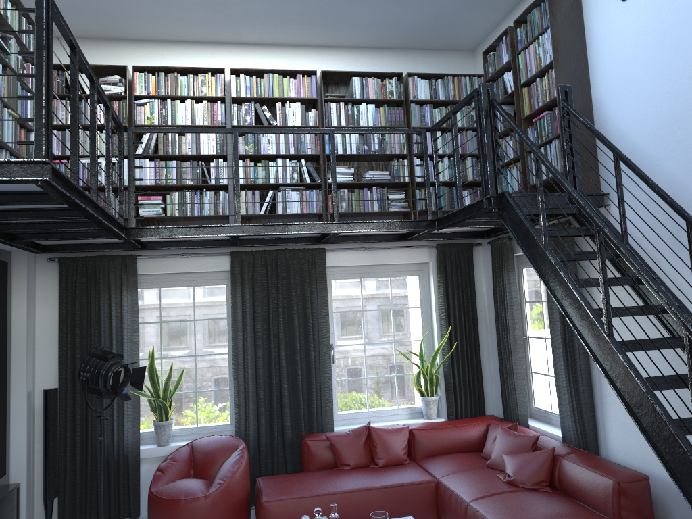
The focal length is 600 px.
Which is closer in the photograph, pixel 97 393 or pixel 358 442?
pixel 97 393

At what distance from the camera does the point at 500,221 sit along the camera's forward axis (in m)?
5.48

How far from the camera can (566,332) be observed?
478cm

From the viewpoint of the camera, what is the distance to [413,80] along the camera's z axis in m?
6.20

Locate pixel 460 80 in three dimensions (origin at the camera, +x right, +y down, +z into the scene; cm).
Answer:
(121, -163, 631)

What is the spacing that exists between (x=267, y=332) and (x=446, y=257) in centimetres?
197

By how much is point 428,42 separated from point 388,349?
10.7 feet

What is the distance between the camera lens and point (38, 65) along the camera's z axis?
2696mm

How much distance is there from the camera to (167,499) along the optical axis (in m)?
4.68

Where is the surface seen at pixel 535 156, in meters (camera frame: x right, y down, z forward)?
(1.19, -0.50, 3.75)

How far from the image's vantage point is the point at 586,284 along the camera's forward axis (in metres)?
3.54

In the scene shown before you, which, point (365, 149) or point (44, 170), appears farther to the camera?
point (365, 149)

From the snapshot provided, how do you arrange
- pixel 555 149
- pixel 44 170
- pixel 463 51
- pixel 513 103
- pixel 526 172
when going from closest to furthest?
pixel 44 170, pixel 555 149, pixel 526 172, pixel 513 103, pixel 463 51

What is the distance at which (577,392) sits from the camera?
4679mm

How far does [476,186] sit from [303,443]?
3.18m

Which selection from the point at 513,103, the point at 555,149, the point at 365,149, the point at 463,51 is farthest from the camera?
the point at 463,51

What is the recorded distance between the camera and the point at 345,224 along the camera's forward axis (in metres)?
5.19

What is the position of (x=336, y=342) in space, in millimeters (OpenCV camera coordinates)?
(-93, 1099, 6121)

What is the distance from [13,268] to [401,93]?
4.00m

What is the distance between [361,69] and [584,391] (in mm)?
3840

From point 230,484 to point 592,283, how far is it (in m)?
3.18

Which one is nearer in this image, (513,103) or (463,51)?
(513,103)

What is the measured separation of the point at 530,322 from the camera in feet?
19.4
